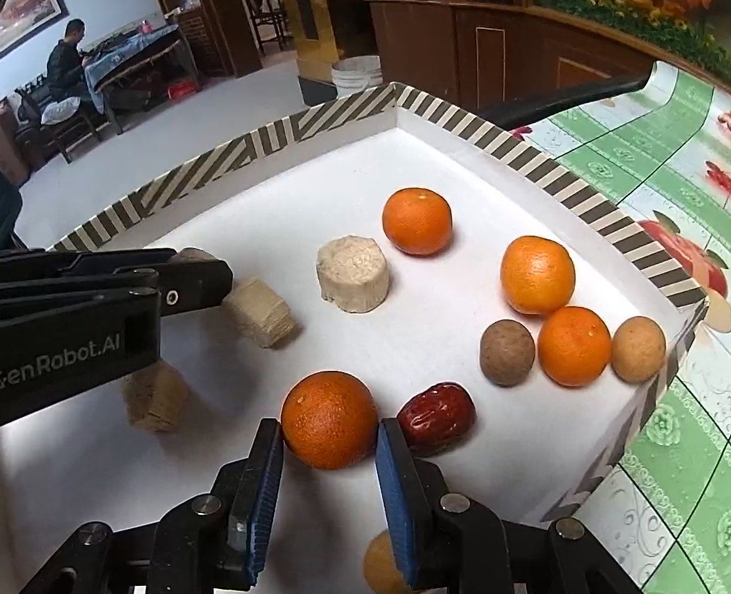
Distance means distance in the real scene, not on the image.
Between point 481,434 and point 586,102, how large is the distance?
0.37 metres

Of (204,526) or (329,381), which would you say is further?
(329,381)

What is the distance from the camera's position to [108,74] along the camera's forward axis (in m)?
2.39

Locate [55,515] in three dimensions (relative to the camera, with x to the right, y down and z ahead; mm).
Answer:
(-135, 94, 107)

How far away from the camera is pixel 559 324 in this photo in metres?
0.13

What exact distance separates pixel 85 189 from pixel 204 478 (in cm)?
288.8

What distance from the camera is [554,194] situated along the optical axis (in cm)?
17.8

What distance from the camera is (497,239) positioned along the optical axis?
7.37 inches

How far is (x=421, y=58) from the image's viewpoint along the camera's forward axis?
1.27m

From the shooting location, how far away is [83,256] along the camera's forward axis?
0.399 ft

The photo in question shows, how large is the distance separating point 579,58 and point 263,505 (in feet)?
4.59

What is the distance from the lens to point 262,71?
9.903ft

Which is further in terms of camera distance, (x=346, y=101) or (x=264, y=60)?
(x=264, y=60)

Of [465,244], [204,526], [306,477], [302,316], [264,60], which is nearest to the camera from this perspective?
[204,526]

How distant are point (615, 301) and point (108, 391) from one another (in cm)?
24.6

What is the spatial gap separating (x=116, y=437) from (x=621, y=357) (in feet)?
0.70

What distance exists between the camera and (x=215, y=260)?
0.14m

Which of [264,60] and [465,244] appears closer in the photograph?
[465,244]

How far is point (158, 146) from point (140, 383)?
2772mm

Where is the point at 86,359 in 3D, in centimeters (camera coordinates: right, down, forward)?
(-5.3, 1.1, 5.9)

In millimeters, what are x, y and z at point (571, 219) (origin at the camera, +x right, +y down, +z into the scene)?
(106, -41, 175)

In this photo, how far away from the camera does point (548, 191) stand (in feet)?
0.60

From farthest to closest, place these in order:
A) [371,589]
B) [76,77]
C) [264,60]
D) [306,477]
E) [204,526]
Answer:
[264,60] → [76,77] → [306,477] → [371,589] → [204,526]
